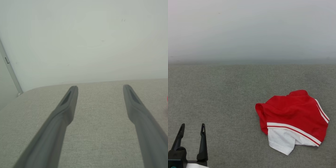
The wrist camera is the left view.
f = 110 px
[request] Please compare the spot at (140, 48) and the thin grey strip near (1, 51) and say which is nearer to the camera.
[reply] The spot at (140, 48), it seems.
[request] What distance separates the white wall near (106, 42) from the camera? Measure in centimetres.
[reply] I'd estimate 59.2 cm.
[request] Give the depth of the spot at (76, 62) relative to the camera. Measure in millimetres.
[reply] I'd estimate 674 mm.
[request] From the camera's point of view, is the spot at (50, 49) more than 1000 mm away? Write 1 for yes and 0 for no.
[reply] 0
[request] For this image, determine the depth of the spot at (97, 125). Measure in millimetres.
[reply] Looks like 281 mm.
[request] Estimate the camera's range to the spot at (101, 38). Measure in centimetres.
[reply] Estimated at 58.9 cm.
